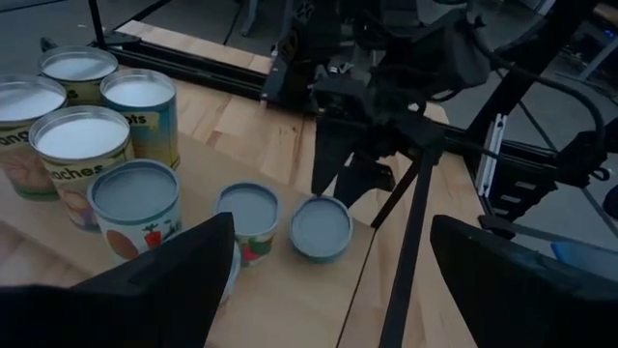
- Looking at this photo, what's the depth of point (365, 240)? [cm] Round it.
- It's roughly 39 cm from the lens.
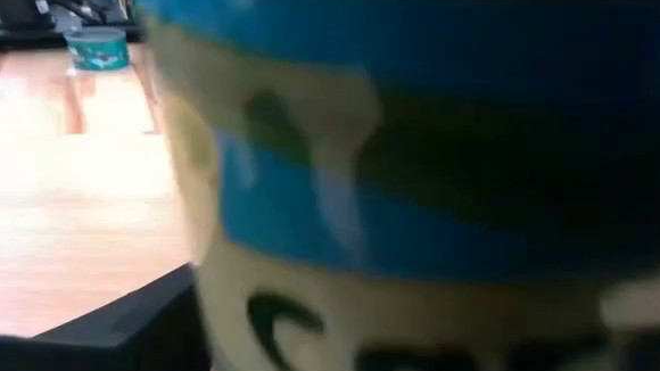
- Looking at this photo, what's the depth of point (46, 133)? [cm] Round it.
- It's roughly 30 cm from the lens.
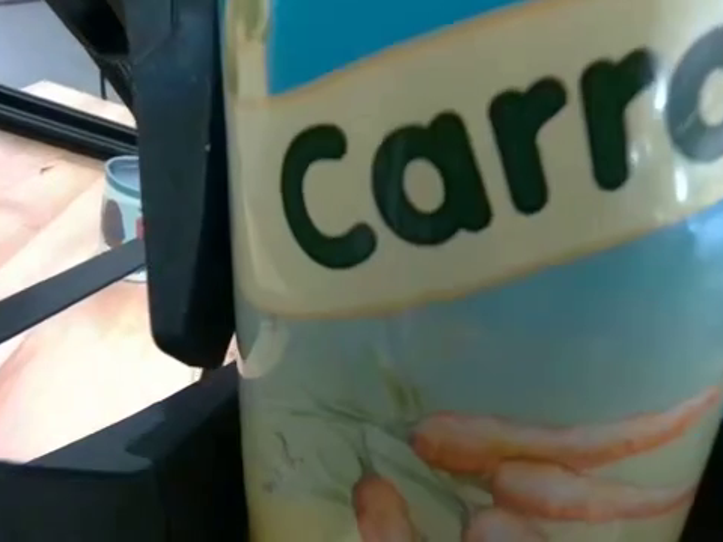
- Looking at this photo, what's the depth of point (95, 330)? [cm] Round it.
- It's roughly 36 cm from the lens.
